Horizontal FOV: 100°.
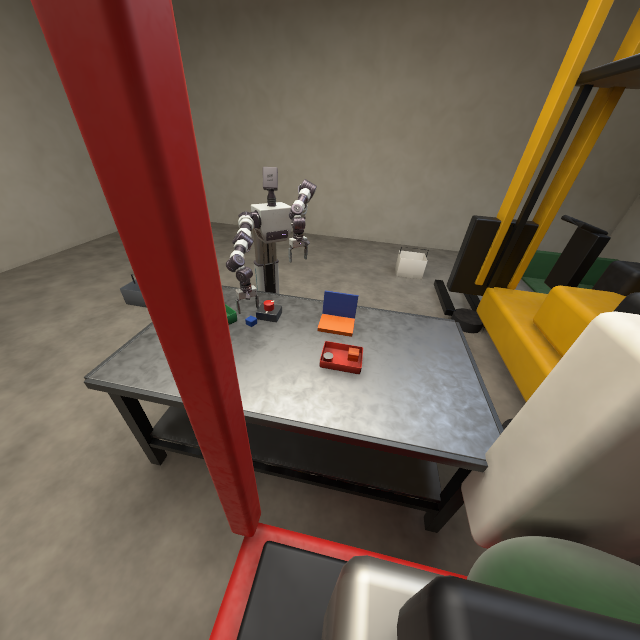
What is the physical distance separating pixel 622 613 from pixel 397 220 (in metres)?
5.67

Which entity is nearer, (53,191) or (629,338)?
(629,338)

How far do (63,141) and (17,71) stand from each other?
82.0 centimetres

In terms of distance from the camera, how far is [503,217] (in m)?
2.63

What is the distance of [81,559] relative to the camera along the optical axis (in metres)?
1.37

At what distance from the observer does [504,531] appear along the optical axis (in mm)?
932

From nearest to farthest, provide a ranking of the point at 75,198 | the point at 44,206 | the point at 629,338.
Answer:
the point at 629,338
the point at 44,206
the point at 75,198

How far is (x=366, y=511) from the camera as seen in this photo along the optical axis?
5.300 ft

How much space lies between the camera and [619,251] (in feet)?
15.40

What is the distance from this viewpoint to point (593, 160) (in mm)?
4378

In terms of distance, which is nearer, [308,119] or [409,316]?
[409,316]

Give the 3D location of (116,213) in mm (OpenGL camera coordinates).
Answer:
(-266, 139, -346)

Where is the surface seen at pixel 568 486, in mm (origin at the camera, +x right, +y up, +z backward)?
(679, -455, -724)

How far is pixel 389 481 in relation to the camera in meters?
1.47

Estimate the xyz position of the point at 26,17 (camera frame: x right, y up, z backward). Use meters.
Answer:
(-3.960, 4.081, -3.572)

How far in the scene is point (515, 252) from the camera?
2790mm

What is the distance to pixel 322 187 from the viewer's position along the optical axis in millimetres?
5378

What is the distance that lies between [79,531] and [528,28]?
7.15 m

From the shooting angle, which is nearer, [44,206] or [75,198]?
[44,206]

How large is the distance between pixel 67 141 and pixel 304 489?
6.17m

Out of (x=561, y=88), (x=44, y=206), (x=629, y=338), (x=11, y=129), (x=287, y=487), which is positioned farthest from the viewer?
(x=44, y=206)

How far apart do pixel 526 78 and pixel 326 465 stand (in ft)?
19.63

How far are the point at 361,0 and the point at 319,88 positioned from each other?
3.769 ft
